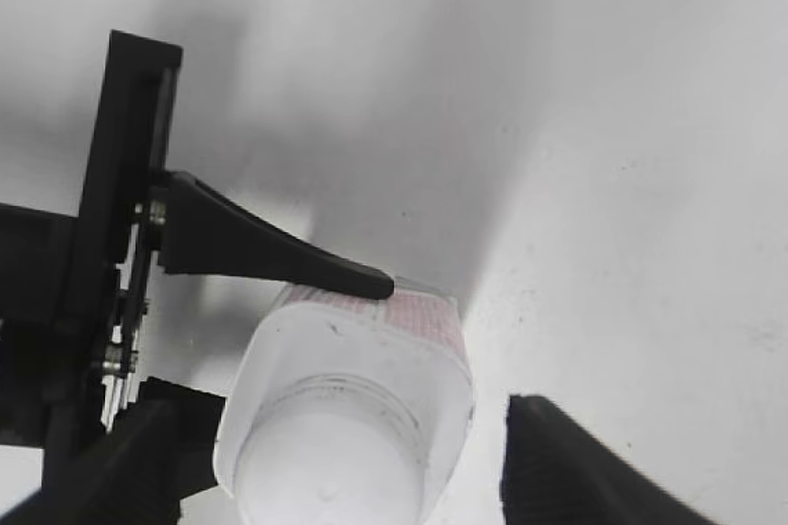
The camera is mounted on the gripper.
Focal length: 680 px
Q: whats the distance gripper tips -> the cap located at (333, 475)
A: About 15 mm straight-line.
